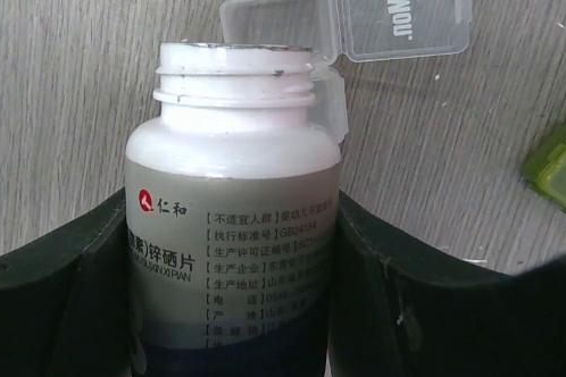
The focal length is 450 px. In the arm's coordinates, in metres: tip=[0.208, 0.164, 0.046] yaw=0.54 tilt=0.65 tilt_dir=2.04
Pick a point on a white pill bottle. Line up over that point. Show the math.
White pill bottle: at (233, 178)
Going straight down, the gripper lands at: (231, 185)
Offset right in the picture ≈ -0.001 m
Offset up in the picture ≈ 0.023 m
Picture right, in the arm's axes = (cos(yaw), sin(yaw)) = (cos(0.54), sin(0.54)) = (0.858, 0.514)
Picture up, in the arm's axes = (-sin(yaw), cos(yaw)) = (-0.514, 0.858)
Move = offset right · picture right + offset up · picture up = -0.001 · (0.858, 0.514) + 0.023 · (-0.514, 0.858) = (-0.013, 0.019) m
Goal = tip + move = (0.208, 0.164) + (-0.013, 0.019) = (0.195, 0.183) m
Distance to move = √((-0.013)² + 0.019²) = 0.023 m
Already lined up (within 0.02 m)? 0.023 ≥ 0.02, so no
